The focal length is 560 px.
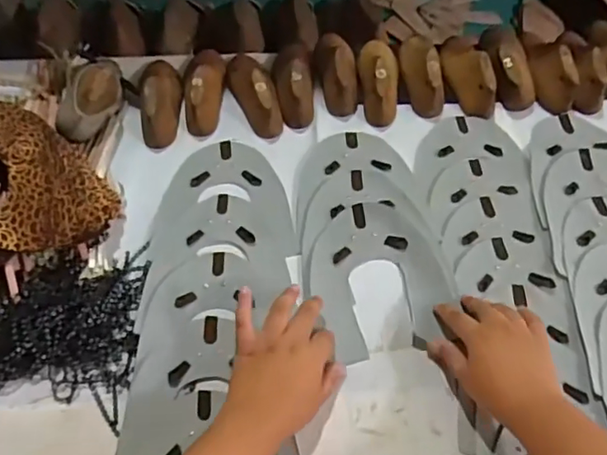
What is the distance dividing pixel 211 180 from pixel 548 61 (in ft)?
1.468

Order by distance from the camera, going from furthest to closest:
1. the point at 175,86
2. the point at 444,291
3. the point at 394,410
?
the point at 175,86 → the point at 444,291 → the point at 394,410

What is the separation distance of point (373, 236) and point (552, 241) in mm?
190

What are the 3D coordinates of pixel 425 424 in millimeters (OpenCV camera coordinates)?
(107, 174, 492)

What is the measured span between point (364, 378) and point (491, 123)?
1.193ft

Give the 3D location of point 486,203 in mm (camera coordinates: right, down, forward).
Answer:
(203, -27, 619)

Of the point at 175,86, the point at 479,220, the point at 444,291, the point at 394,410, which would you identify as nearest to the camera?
the point at 394,410

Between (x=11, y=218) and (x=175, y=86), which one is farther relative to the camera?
(x=175, y=86)

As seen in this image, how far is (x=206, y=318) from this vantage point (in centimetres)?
54.3

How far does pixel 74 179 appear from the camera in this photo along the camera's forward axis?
1.801 feet

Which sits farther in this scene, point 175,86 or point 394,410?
point 175,86

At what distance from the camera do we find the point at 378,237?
58.7 centimetres

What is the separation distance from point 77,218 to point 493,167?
45.6cm

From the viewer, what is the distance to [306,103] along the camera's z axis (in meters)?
0.677

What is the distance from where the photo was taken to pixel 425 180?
63.8 cm

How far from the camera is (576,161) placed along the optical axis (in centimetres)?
65.1

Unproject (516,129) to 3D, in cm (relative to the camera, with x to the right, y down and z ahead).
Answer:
(26.2, -12.0, 68.4)

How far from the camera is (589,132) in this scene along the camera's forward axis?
68.1 cm

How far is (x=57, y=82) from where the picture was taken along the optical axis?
0.696 meters

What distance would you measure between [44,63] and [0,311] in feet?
1.147

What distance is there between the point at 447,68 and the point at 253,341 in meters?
0.450

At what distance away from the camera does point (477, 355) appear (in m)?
0.465

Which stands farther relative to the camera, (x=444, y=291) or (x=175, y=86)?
(x=175, y=86)
